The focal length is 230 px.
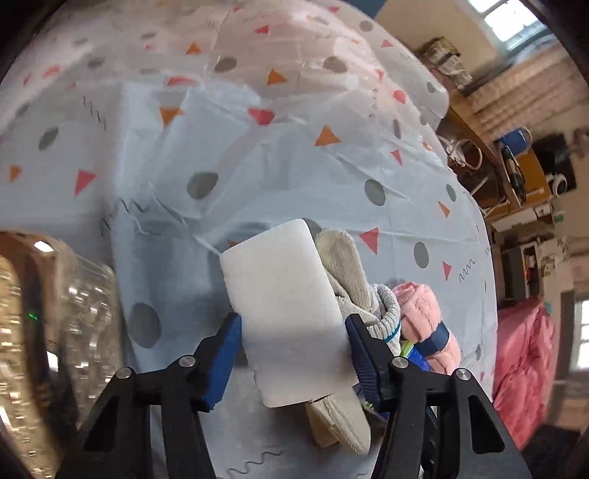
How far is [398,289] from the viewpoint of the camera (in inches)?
8.06

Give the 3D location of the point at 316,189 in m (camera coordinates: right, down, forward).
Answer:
(0.021, -0.062, 0.200)

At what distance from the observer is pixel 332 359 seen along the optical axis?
0.368 ft

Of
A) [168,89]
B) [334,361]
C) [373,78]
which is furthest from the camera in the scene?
[373,78]

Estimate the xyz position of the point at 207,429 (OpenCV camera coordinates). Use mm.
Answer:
(-64, 130, 126)

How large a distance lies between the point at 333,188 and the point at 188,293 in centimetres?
15.7

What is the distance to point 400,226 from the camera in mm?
235

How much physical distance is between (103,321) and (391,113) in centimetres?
38.5

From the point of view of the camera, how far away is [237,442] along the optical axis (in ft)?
0.429

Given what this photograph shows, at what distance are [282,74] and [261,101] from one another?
4.9 cm

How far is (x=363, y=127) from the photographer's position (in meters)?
0.212

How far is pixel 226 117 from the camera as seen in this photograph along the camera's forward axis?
180 millimetres

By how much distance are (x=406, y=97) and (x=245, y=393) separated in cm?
46.2

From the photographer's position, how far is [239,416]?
0.138 metres

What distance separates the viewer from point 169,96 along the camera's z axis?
0.162m

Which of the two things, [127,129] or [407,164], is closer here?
[127,129]

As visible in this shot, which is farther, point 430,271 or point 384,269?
point 430,271

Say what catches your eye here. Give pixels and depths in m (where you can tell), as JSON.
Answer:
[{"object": "pink towel roll", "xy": [423, 313], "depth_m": 0.176}, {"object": "clear plastic container", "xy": [73, 331]}, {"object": "cream cloth roll", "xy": [339, 424], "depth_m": 0.132}, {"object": "white foam block", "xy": [285, 313], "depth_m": 0.121}, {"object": "cream glove", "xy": [346, 272], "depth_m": 0.151}, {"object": "pink cover", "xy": [522, 369]}]
